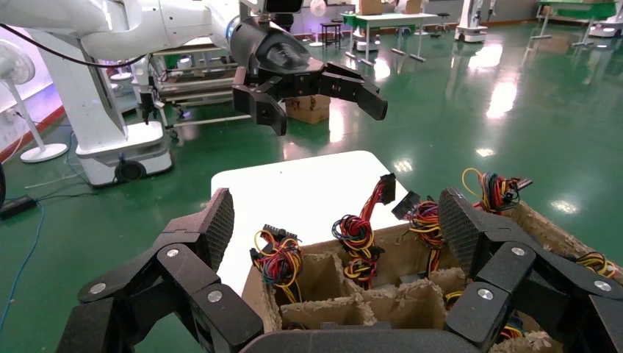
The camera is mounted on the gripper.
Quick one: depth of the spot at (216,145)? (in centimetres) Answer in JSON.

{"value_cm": 260}

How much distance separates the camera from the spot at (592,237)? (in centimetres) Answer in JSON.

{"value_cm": 168}

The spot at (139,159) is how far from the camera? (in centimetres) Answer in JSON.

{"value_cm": 211}

